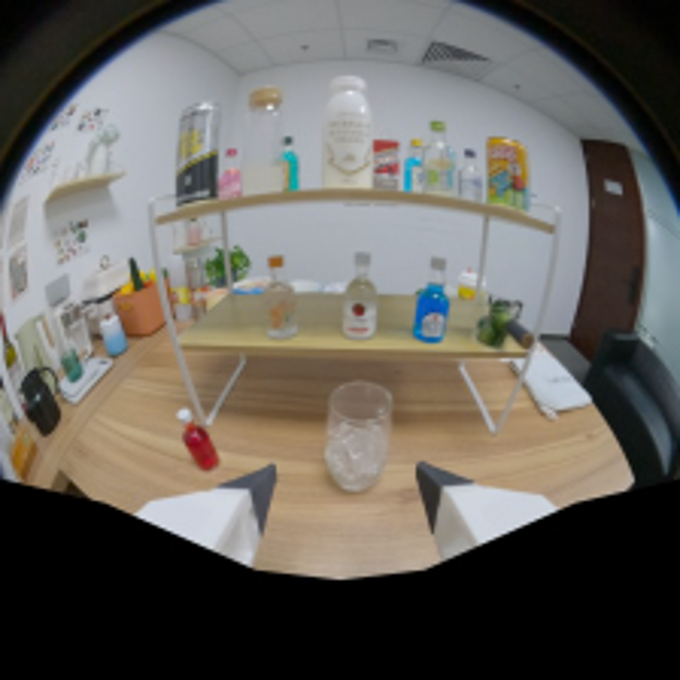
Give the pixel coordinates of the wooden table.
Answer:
(517, 456)

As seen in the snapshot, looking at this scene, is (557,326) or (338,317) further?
(557,326)

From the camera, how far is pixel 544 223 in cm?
20.6

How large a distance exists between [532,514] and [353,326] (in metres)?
0.265

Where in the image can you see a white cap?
(183, 417)

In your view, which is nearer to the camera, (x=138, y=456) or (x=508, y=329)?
(x=508, y=329)

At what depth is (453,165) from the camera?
0.211 metres

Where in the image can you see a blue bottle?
[432,305]

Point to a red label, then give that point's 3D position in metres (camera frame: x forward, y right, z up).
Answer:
(359, 295), at (0.285, 0.021, 0.050)

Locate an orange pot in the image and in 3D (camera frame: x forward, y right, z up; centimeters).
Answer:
(141, 305), at (60.8, -58.2, 10.8)

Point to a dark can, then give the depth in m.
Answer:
(198, 156), 0.206 m

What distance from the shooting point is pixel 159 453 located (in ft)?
1.041

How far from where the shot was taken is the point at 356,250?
198.2cm

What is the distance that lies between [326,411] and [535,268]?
2.511m

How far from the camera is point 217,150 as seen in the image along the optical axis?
224 millimetres

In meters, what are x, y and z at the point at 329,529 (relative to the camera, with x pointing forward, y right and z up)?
(0.247, -0.012, -0.214)

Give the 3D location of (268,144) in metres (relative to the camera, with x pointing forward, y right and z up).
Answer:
(0.211, -0.075, 0.207)

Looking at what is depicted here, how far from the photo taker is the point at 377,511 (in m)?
0.269

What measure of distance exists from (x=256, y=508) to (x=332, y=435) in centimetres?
17.0

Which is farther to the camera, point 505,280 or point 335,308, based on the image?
point 505,280

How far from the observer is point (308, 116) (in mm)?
1461

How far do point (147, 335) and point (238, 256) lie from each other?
34.38 inches

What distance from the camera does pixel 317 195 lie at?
0.219 meters
